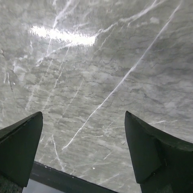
Measure the straight-line distance from the spot at pixel (191, 95) to the dark strip at pixel (65, 177). In centimetres, please.
37.1 centimetres.
I want to know how far the spot at pixel (52, 92) is from the camera. In centimetres, please.
25.1 centimetres.
How far apart are the spot at pixel (52, 92) and the spot at pixel (129, 60) in real space, point to point? In centimetres, please.
13.1 centimetres.
Could you estimate how far the dark strip at pixel (65, 177) is from the camera? In centimetres, please.
42.0 centimetres.
What's the camera depth reading for the spot at pixel (191, 95)? In centimetres, please.
19.3 centimetres.
What distance is the spot at pixel (49, 180) from the camera at? In centimetres, please.
45.4 centimetres.
How far does the spot at pixel (191, 119) lie from the point of view of this shot? In centimetres, please.
21.3 centimetres.
